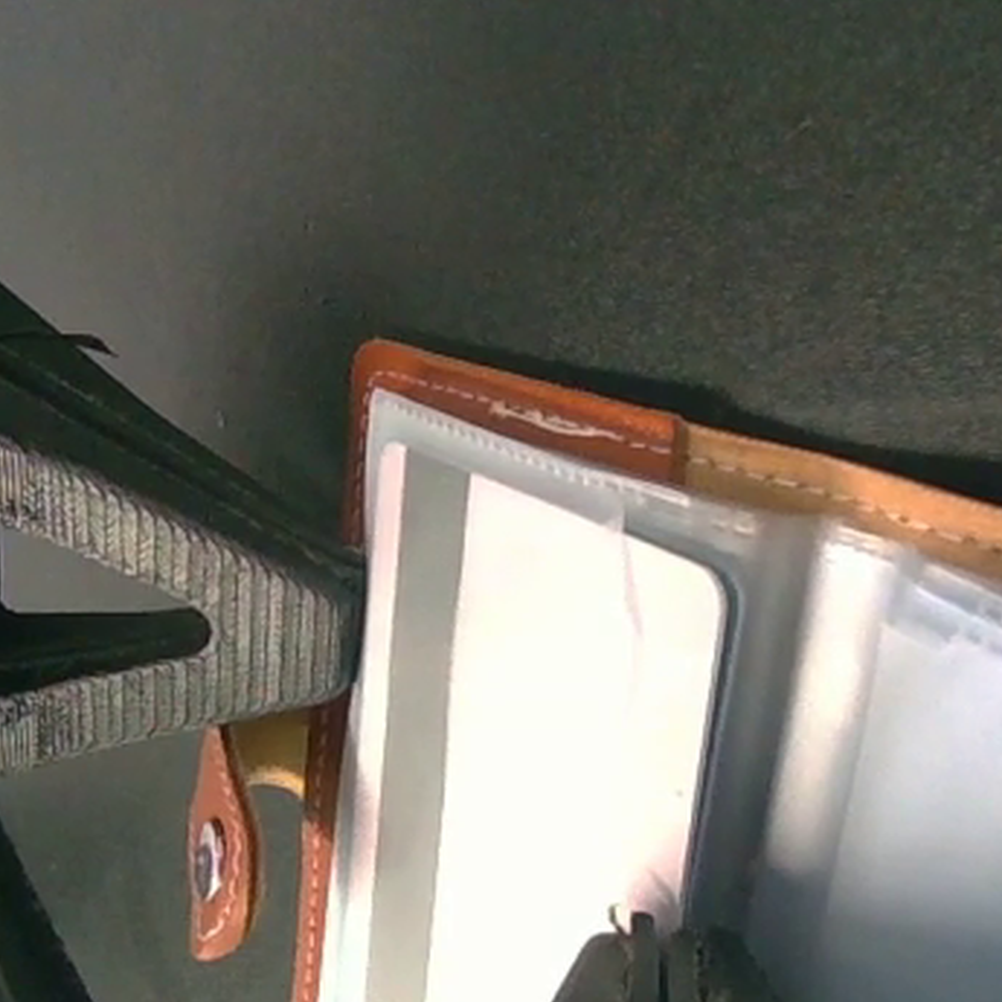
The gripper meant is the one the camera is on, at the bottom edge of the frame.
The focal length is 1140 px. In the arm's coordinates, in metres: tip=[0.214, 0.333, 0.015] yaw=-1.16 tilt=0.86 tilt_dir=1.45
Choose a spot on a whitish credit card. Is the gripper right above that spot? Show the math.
Whitish credit card: pixel (512, 768)
Going straight down, the gripper lands at: (746, 956)
Error right in the image ≈ -0.028 m
Error up in the image ≈ 0.014 m
Image right, in the arm's axes = (cos(yaw), sin(yaw)) = (cos(-1.16), sin(-1.16)) = (0.399, -0.917)
Image up, in the arm's axes = (-sin(yaw), cos(yaw)) = (0.917, 0.399)
Move = error right * image right + error up * image up = -0.028 * (0.399, -0.917) + 0.014 * (0.917, 0.399) = (0.002, 0.031) m
Goal = tip + move = (0.214, 0.333) + (0.002, 0.031) = (0.216, 0.364) m
Distance to move = sqrt(0.002^2 + 0.031^2) = 0.031 m
Lined up (within 0.02 m)? 0.031 >= 0.02, so no
